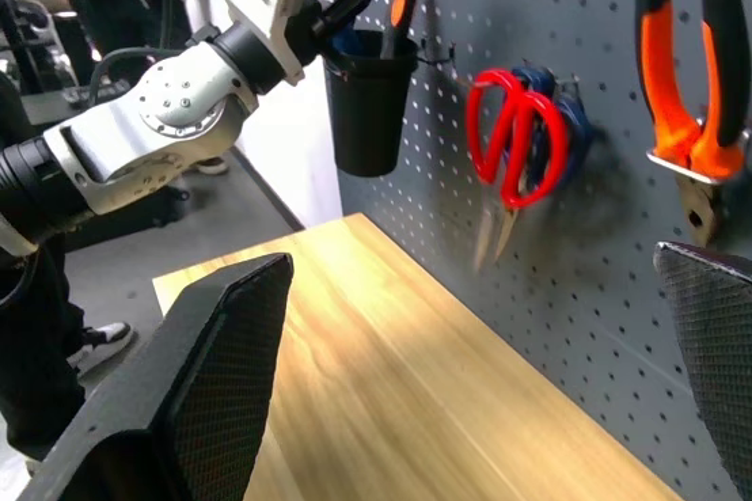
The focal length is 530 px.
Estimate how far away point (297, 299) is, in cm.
61.8
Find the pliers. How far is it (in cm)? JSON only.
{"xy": [707, 155], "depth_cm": 24.7}
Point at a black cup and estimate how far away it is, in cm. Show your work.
Location: (354, 103)
Endpoints: (329, 103), (405, 103)
Apparent span = 405 - 329 = 76 px
Physical span: about 6.6 cm
Depth = focal length * physical span / apparent span = 530 * 6.6 / 76 = 46.0 cm
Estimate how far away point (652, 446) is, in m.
0.43
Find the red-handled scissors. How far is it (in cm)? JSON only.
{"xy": [525, 110], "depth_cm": 33.6}
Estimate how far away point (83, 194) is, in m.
0.32
